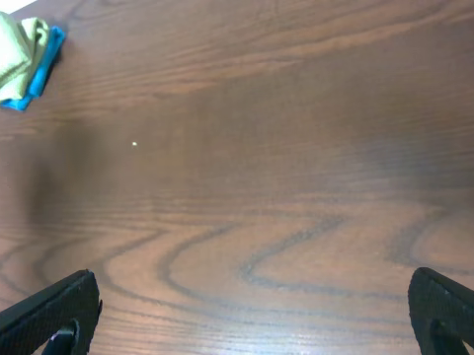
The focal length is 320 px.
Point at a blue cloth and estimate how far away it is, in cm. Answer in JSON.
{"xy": [18, 105], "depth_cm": 55.6}
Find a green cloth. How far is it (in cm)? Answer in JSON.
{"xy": [0, 50], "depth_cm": 51.9}
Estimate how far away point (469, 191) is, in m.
0.255
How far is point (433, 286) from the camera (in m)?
0.081
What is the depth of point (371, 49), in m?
0.328
